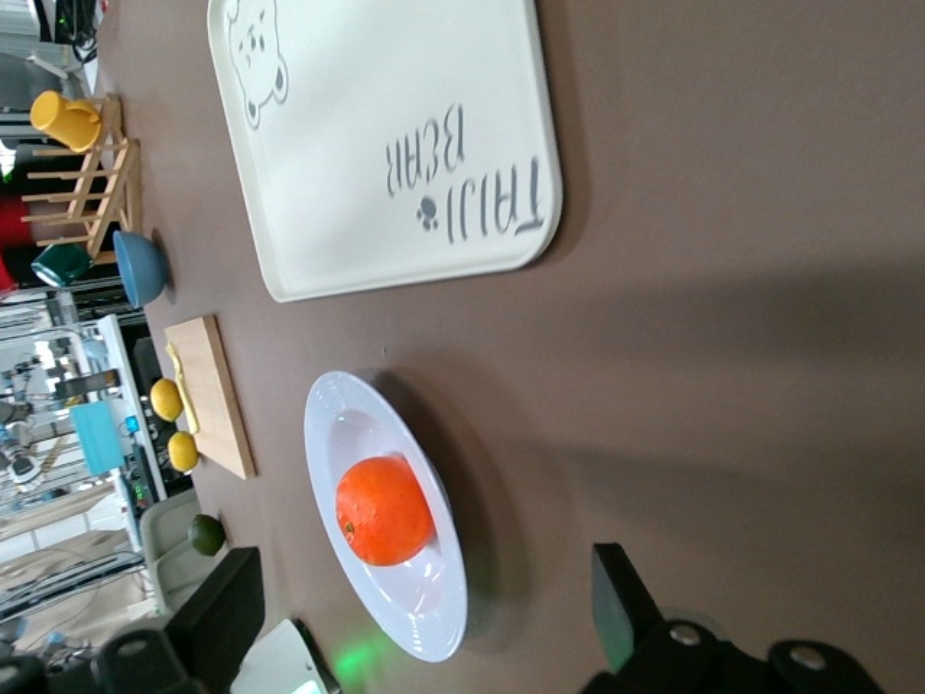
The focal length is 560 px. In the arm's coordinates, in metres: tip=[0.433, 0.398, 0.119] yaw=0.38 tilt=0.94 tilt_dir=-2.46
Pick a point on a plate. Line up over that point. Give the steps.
Plate: at (328, 420)
Going straight down, the gripper lands at: (665, 429)
Offset right in the picture ≈ -0.269 m
Offset up in the picture ≈ -0.094 m
Picture right, in the arm's axes = (cos(yaw), sin(yaw)) = (cos(0.38), sin(0.38)) = (0.929, 0.371)
Picture up, in the arm's axes = (-sin(yaw), cos(yaw)) = (-0.371, 0.929)
Move = offset right × picture right + offset up × picture up = -0.269 × (0.929, 0.371) + (-0.094) × (-0.371, 0.929) = (-0.215, -0.187) m
Goal = tip + move = (0.433, 0.398) + (-0.215, -0.187) = (0.218, 0.211) m
Distance to move = √((-0.215)² + (-0.187)²) = 0.285 m
Lined up already (within 0.02 m)? 0.285 ≥ 0.02, so no
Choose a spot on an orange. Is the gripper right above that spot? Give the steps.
Orange: at (383, 511)
Going straight down, the gripper lands at: (665, 429)
Offset right in the picture ≈ -0.162 m
Offset up in the picture ≈ -0.112 m
Picture right, in the arm's axes = (cos(yaw), sin(yaw)) = (cos(0.38), sin(0.38)) = (0.929, 0.371)
Picture up, in the arm's axes = (-sin(yaw), cos(yaw)) = (-0.371, 0.929)
Move = offset right × picture right + offset up × picture up = -0.162 × (0.929, 0.371) + (-0.112) × (-0.371, 0.929) = (-0.109, -0.164) m
Goal = tip + move = (0.433, 0.398) + (-0.109, -0.164) = (0.324, 0.234) m
Distance to move = √((-0.109)² + (-0.164)²) = 0.197 m
Lined up (within 0.02 m)? 0.197 ≥ 0.02, so no
